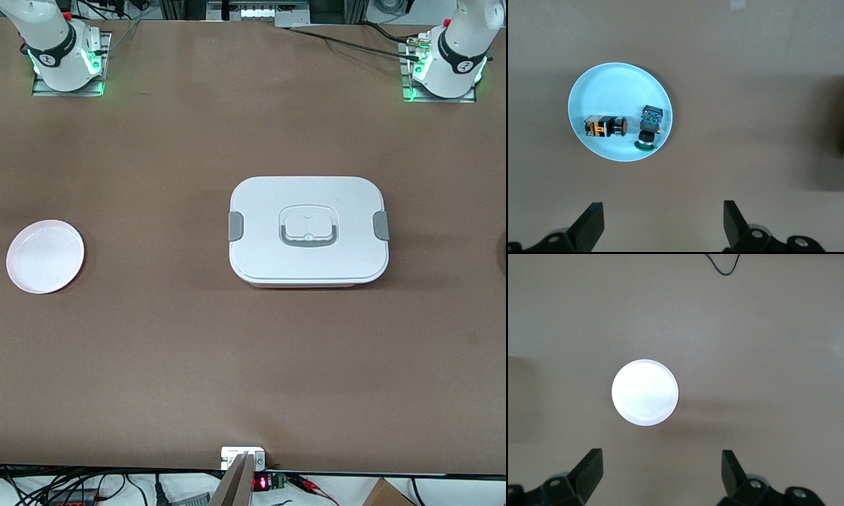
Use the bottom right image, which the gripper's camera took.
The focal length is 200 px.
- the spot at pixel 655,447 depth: 23 inches
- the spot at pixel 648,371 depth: 22 inches
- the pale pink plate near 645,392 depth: 22 inches
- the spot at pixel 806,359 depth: 22 inches
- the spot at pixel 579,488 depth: 5 inches
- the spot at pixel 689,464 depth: 23 inches
